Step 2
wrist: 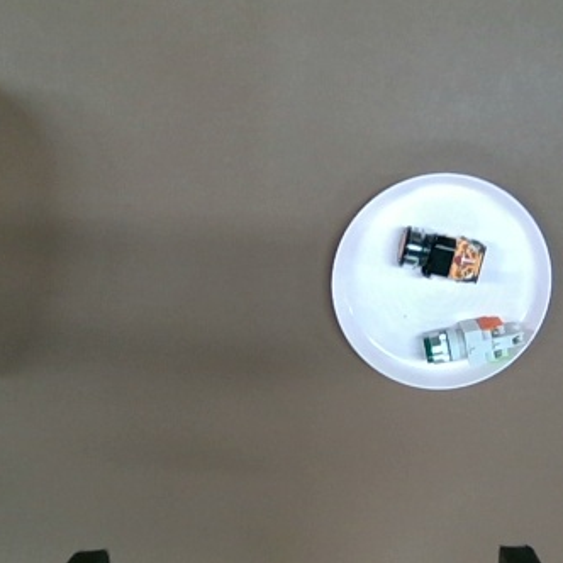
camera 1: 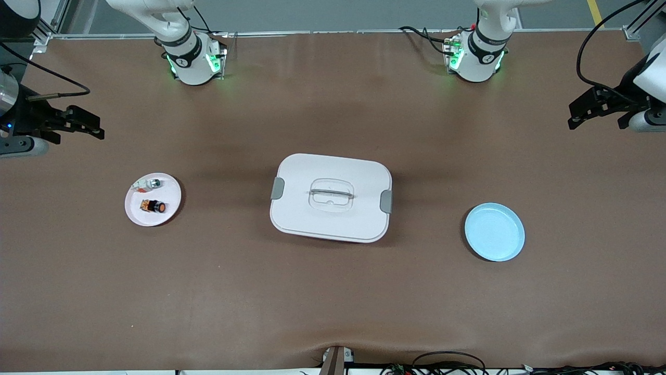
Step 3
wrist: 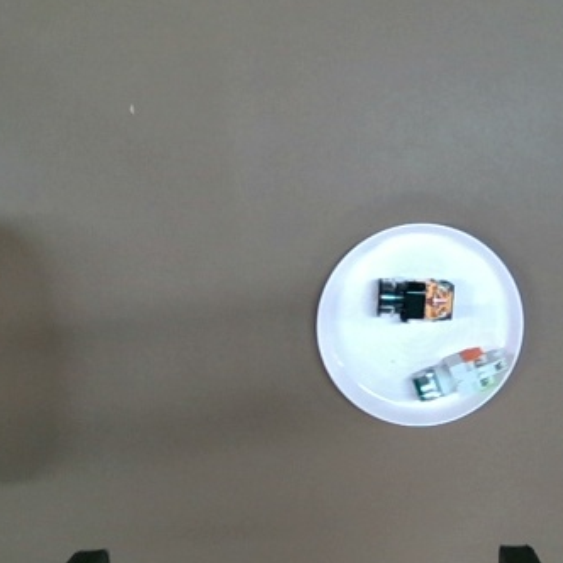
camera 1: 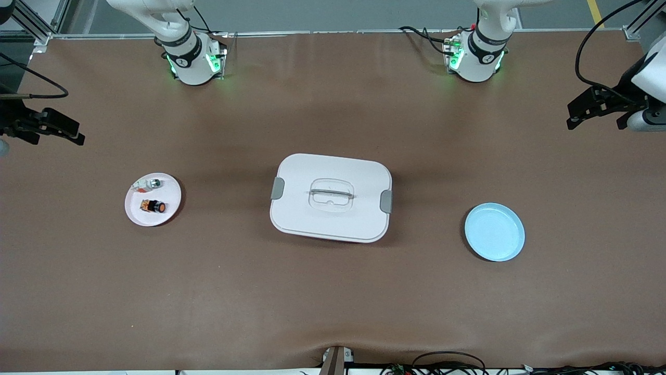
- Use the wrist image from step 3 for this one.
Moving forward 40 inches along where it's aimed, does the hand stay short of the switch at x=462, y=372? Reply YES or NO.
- NO.
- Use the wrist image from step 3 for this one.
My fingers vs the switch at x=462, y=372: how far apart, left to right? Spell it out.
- Right by five inches.
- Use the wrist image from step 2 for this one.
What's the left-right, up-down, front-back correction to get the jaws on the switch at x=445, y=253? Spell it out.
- Right by four inches / up by three inches / forward by fifteen inches.
